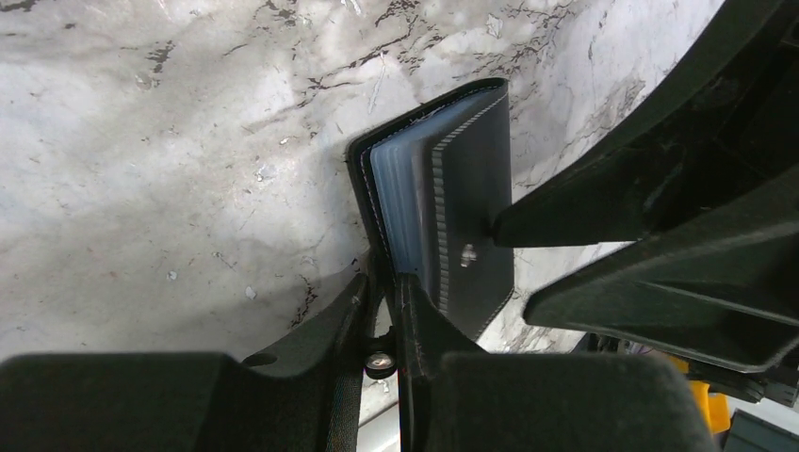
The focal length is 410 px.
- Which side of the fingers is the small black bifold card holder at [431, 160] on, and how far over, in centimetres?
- Right: 1.6 cm.
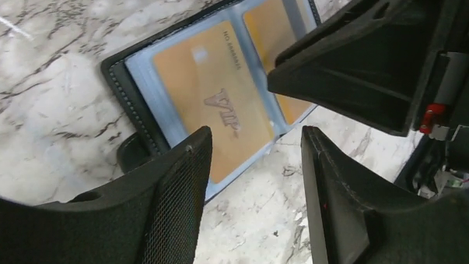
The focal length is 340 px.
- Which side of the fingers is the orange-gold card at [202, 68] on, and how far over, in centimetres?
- Left: 3.3 cm.
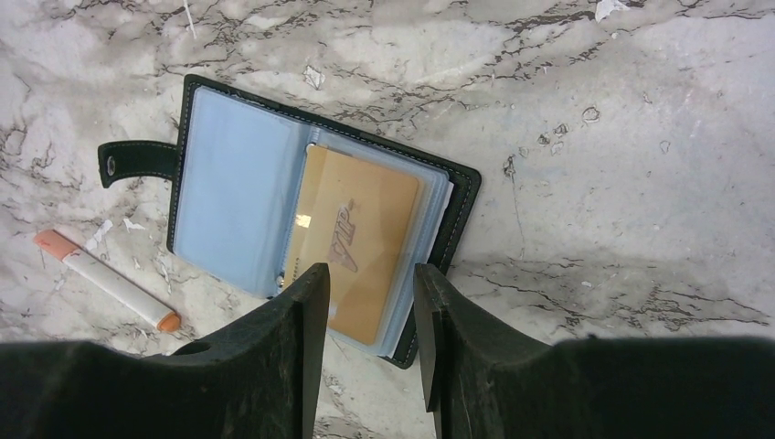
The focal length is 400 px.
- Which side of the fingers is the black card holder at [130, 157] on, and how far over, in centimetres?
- Left: 13.0 cm.
